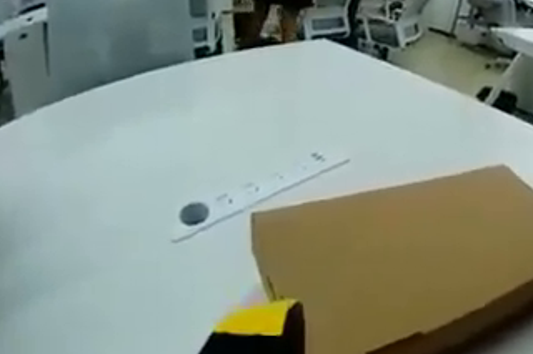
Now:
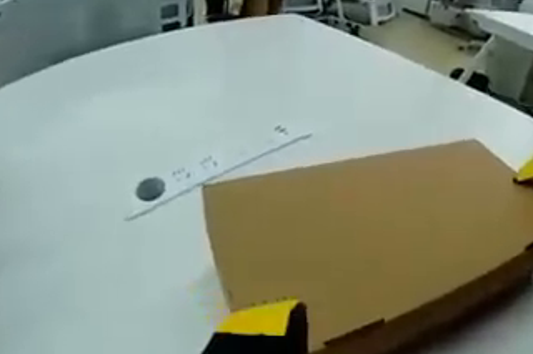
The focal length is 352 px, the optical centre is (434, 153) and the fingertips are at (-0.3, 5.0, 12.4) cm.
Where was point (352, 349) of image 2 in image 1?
out of view
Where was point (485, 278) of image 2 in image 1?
[511, 294]
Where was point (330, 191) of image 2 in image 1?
[370, 218]
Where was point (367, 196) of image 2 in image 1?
[403, 223]
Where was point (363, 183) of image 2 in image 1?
[400, 211]
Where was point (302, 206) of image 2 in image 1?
[345, 233]
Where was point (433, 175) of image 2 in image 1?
[463, 202]
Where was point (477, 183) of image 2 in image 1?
[505, 209]
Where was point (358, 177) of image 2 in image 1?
[396, 204]
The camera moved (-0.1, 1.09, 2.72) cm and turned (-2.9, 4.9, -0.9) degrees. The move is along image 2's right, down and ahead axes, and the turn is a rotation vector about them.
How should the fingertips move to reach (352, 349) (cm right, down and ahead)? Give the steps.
Same point in image 1: out of view, so can't triangulate
Estimated depth ≈ 19.2 cm
Right of the camera ≈ -5.1 cm
Down from the camera ≈ 12.4 cm
From the fingertips = (right, down, depth) - fingertips = (-5.1, 12.4, 19.2) - (-0.3, 5.0, 12.4) = (-4.8, 7.4, 6.8) cm
Would the fingertips close on that exact spot? no
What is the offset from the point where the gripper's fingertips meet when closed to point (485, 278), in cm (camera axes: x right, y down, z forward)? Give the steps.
Same point in image 1: (511, 294)
Lens distortion: too large to triangulate
Estimated depth ≈ 25.4 cm
Right of the camera ≈ 3.9 cm
Down from the camera ≈ 9.5 cm
From the fingertips = (right, down, depth) - fingertips = (3.9, 9.5, 25.4) - (-0.3, 5.0, 12.4) = (4.2, 4.5, 13.0) cm
Would the fingertips close on that exact spot? no
